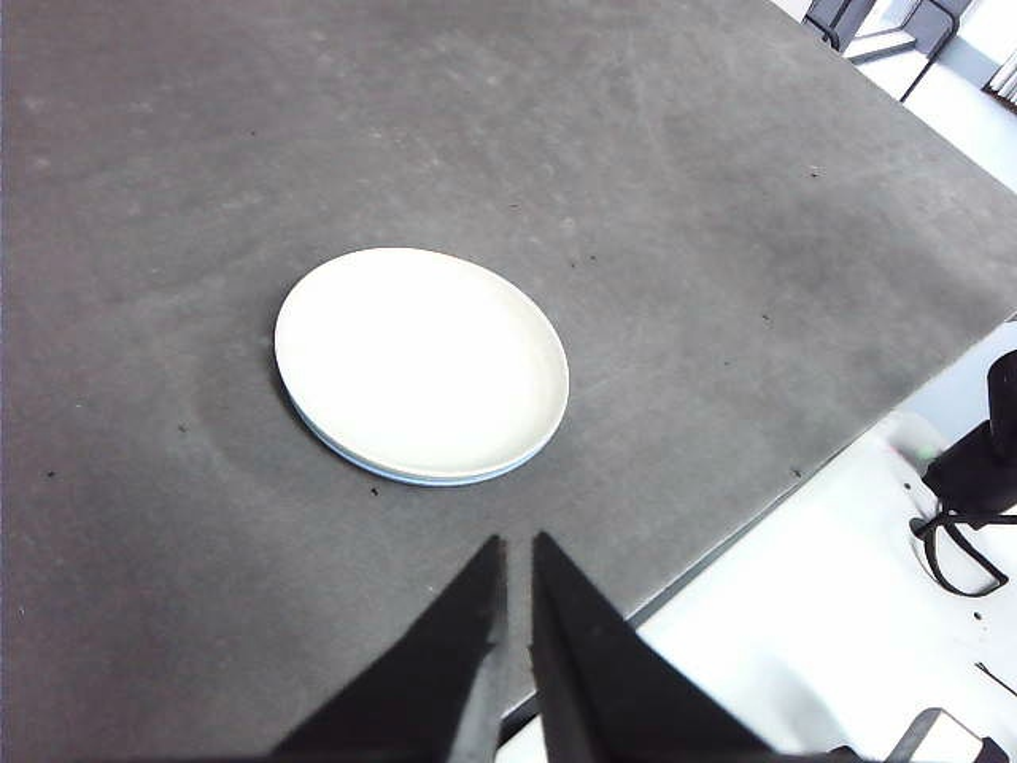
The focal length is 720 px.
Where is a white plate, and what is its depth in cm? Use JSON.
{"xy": [425, 369], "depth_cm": 51.5}
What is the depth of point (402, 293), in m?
0.543
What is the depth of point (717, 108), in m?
0.850
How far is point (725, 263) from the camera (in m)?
0.686
